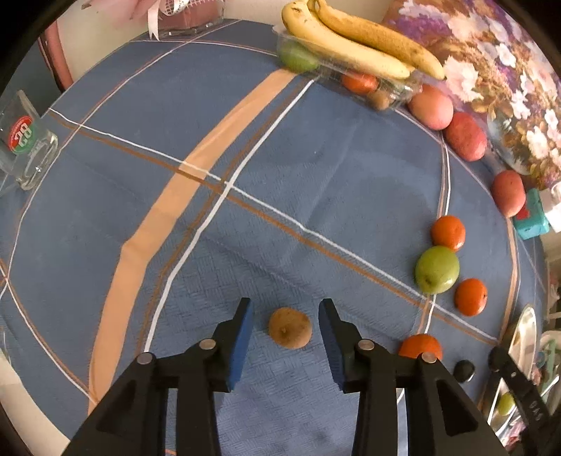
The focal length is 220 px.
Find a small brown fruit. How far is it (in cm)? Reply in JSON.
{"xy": [289, 328], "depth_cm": 11.6}
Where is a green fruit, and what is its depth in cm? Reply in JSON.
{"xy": [437, 269], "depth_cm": 13.2}
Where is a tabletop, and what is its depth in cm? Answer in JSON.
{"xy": [209, 218], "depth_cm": 14.1}
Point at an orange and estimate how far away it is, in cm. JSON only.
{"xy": [420, 346], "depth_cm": 12.0}
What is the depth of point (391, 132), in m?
0.198
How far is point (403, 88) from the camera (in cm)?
15.8
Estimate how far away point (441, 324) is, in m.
0.154
